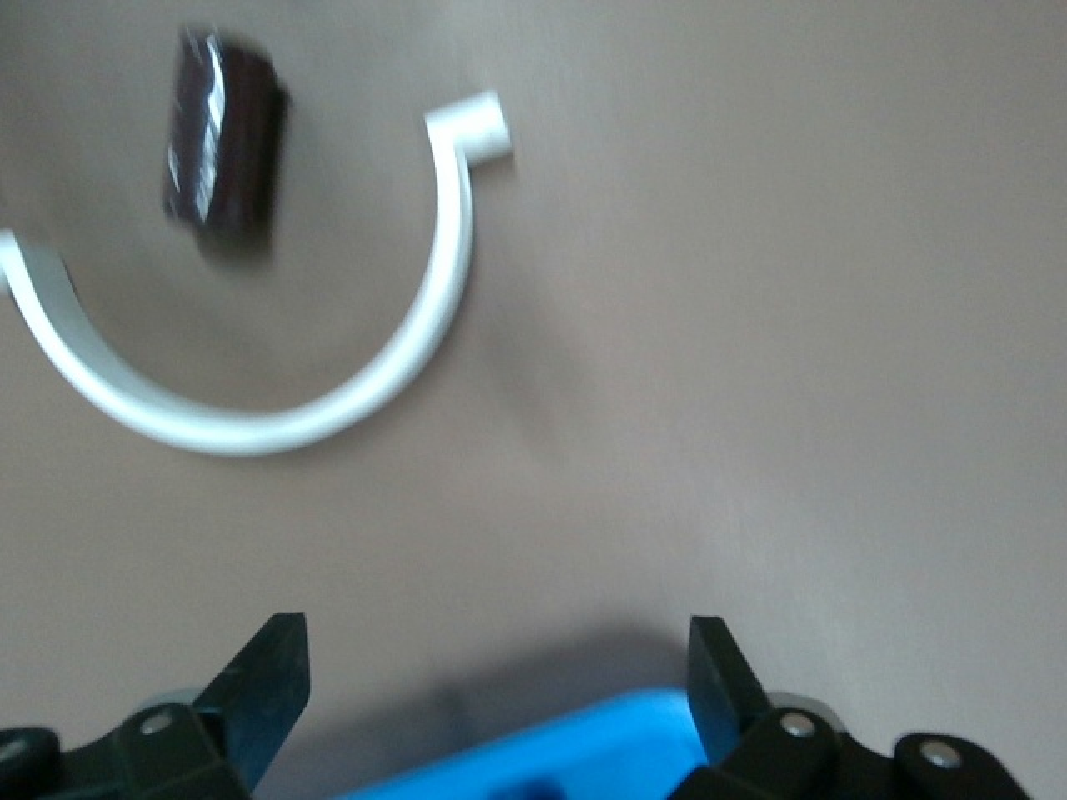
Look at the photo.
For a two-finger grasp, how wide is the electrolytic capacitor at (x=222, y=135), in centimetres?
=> Probably around 3.6 centimetres.
